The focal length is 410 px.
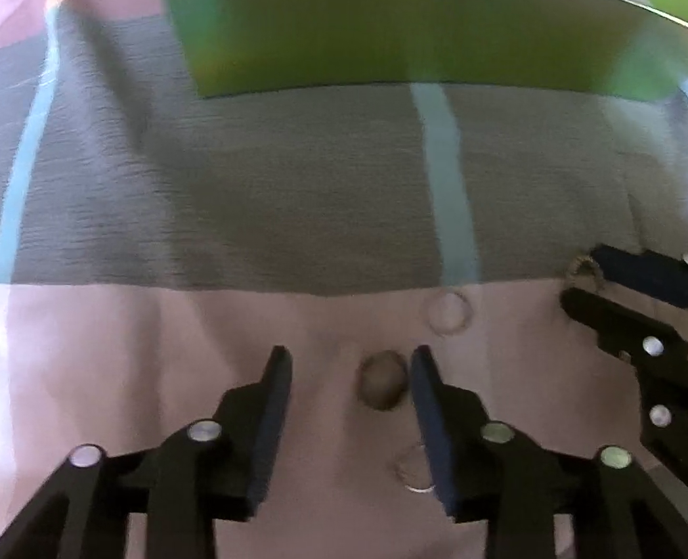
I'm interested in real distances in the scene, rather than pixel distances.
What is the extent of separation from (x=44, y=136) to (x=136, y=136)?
58 millimetres

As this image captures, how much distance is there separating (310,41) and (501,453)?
14.4 centimetres

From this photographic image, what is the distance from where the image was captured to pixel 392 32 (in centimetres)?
13.1

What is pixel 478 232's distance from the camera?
0.508 ft

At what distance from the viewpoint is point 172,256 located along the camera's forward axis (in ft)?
0.470

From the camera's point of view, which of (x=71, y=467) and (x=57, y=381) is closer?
(x=71, y=467)

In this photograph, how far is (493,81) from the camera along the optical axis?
6.60 inches

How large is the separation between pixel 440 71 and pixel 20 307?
0.698 ft

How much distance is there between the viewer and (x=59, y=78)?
15.3 centimetres

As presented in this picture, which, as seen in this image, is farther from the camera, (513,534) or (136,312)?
(136,312)

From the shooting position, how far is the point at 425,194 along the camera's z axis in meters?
0.156

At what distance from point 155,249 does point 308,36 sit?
0.099 m

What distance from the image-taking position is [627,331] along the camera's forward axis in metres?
0.123

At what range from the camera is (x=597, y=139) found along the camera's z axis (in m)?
0.170

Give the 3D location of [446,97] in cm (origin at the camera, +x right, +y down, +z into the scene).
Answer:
(4.6, -8.2, 16.6)

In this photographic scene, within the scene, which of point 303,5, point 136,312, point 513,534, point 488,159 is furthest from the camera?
point 488,159

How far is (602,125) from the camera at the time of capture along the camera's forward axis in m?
0.172

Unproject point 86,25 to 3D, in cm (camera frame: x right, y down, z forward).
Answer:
(-13.9, -13.2, 15.1)

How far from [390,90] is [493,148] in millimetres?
52

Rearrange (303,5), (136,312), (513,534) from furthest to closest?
(136,312) → (303,5) → (513,534)

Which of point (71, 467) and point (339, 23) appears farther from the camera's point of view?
point (339, 23)

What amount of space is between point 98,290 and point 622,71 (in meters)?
0.269

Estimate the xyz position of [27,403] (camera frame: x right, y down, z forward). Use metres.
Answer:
(-0.133, 0.055, 0.126)
